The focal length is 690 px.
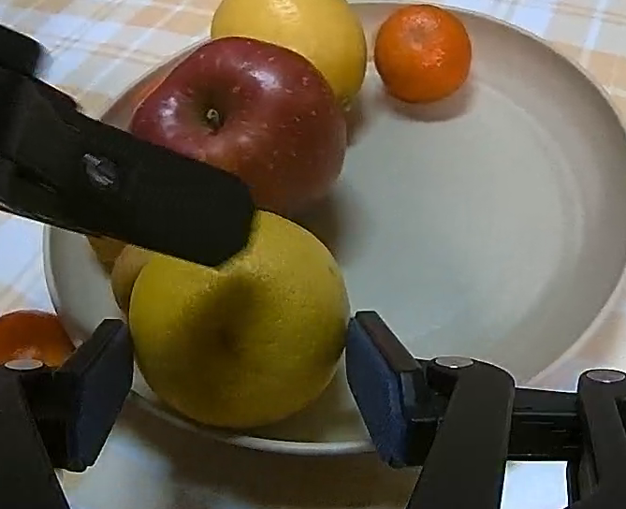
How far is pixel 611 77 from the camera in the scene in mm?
272

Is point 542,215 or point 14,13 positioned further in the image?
point 14,13

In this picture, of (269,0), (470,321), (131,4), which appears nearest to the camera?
(470,321)

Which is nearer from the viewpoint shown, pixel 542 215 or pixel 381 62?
pixel 542 215

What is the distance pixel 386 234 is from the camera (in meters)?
0.231

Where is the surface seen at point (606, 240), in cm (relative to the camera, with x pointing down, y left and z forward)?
(-0.2, -8.9, 19.9)

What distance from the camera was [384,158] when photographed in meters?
0.253

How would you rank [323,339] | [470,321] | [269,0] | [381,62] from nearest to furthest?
1. [323,339]
2. [470,321]
3. [269,0]
4. [381,62]

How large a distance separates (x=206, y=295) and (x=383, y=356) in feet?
0.125

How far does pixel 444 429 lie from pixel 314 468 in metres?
0.108

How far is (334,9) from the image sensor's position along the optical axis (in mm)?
242

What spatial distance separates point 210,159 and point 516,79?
0.131 metres

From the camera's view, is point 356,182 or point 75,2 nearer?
point 356,182

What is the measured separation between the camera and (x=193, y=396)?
139mm

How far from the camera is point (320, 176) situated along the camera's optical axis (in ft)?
0.657

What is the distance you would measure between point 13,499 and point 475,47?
0.245 metres

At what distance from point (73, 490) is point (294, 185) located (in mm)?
110

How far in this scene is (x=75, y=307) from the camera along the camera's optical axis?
8.09 inches

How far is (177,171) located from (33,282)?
14.5 cm

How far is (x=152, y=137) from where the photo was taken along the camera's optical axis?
20.3 centimetres

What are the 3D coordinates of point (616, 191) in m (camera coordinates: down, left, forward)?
(-0.018, -0.097, 0.207)

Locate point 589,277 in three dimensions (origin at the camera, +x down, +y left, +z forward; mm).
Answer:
(8, -81, 194)

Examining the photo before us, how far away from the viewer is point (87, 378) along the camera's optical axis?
0.339 feet
